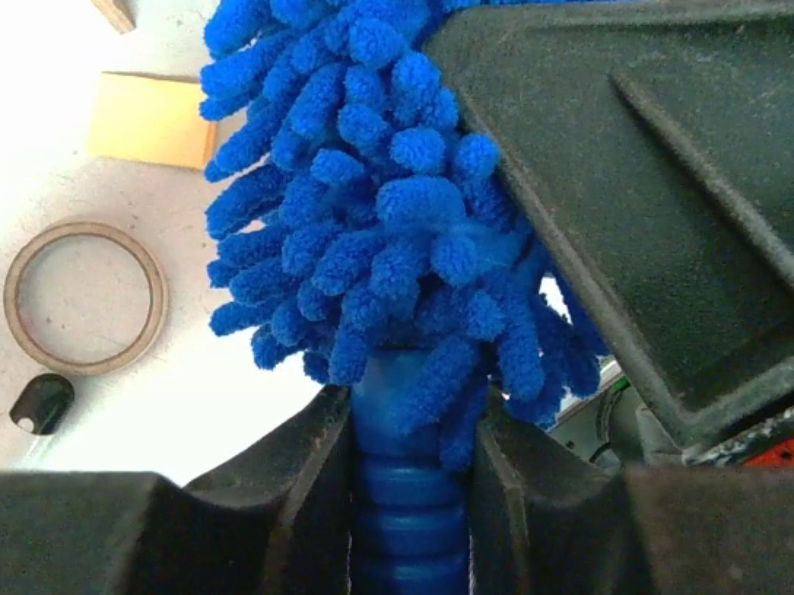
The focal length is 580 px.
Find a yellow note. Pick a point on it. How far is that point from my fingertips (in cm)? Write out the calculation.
Where the fingertips would meet: pixel (409, 374), depth: about 14.9 cm
Yellow note: pixel (145, 120), depth: about 35.2 cm
Forward = object depth - fingertip depth = 35.2 - 14.9 = 20.3 cm
Right of the fingertips: about -16.6 cm
Down from the fingertips: about -13.3 cm
Distance = sqrt(forward^2 + right^2 + down^2) = sqrt(20.3^2 + (-16.6)^2 + (-13.3)^2) = 29.4 cm
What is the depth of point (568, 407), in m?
0.37
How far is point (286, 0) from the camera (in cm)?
10.8
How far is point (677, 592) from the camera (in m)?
0.04
